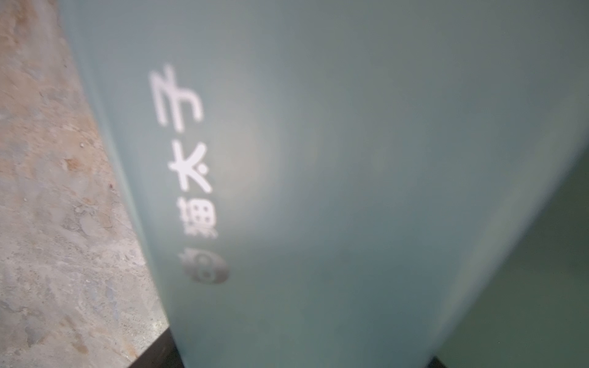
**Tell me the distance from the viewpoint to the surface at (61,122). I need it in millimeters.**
approximately 105 mm

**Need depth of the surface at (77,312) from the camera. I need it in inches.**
approximately 5.5 in

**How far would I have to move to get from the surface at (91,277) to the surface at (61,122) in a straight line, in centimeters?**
approximately 8.7 cm

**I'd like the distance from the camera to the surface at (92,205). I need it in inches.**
approximately 4.6 in

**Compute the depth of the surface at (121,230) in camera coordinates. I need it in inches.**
approximately 4.6 in

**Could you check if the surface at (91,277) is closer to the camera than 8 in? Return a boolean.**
true

